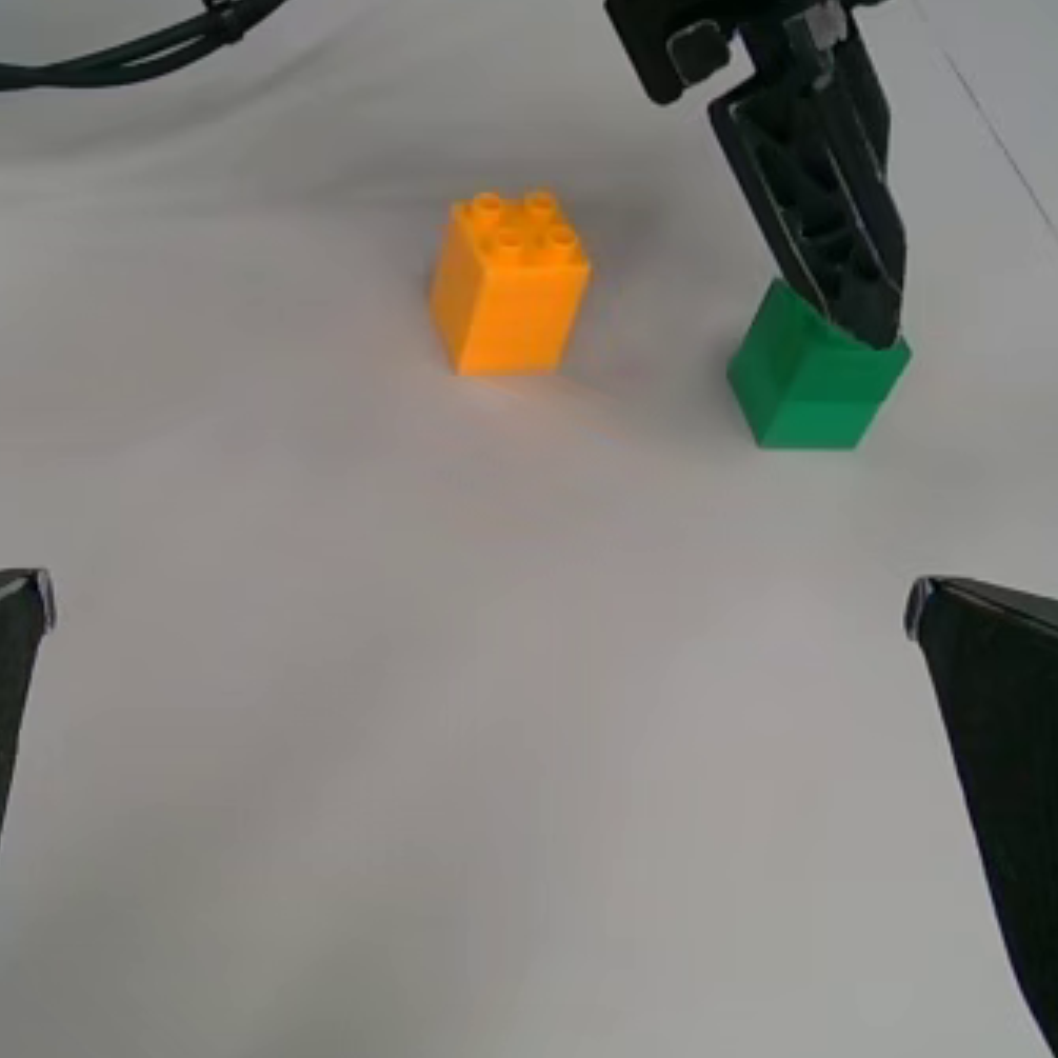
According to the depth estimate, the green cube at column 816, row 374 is 0.332 metres from the camera.
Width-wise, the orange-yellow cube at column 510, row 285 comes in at 0.044 metres.
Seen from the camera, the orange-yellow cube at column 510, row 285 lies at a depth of 0.327 metres.
